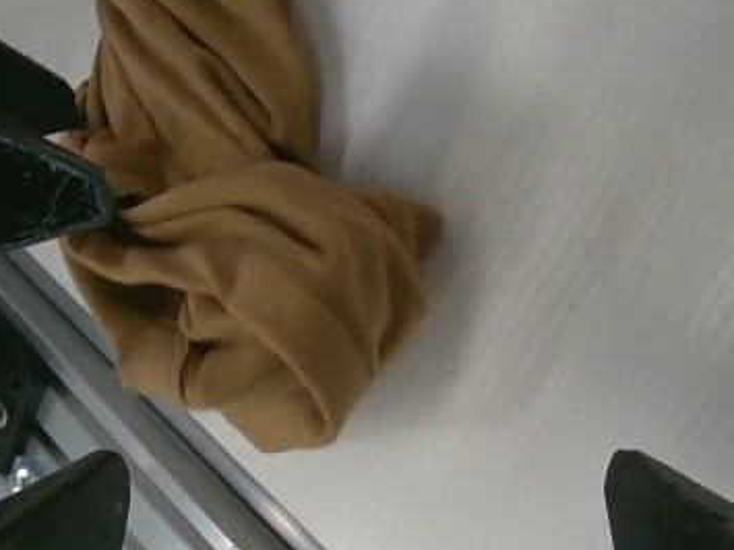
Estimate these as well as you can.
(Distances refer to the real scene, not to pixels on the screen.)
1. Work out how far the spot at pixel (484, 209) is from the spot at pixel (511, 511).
9.4 cm.
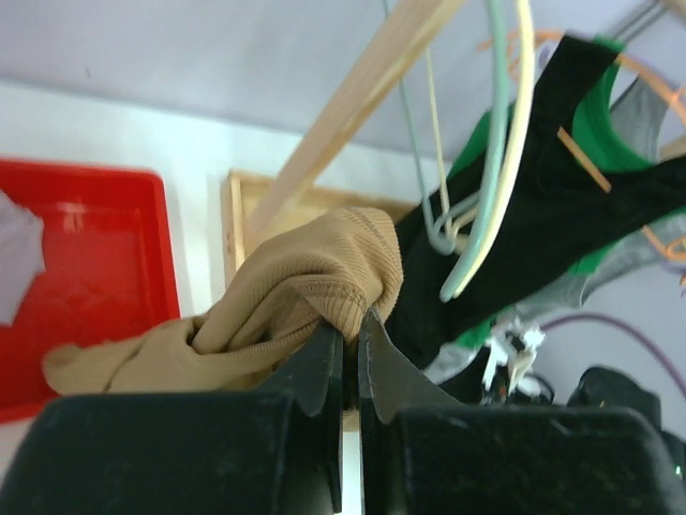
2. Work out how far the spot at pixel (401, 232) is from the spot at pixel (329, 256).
56.3 cm.
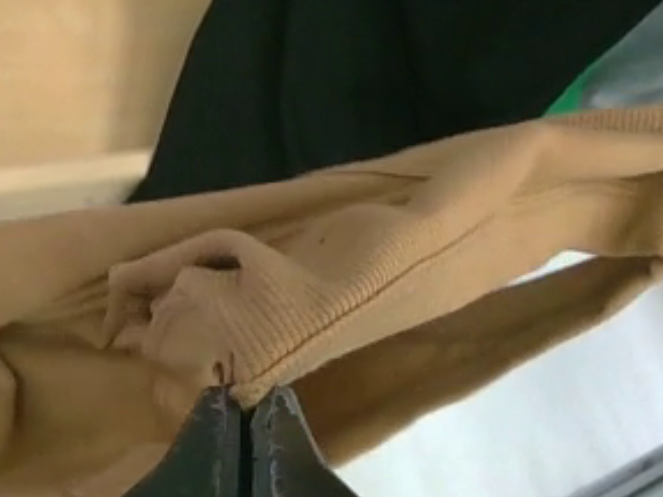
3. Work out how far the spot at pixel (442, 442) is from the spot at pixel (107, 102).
34.8 cm.
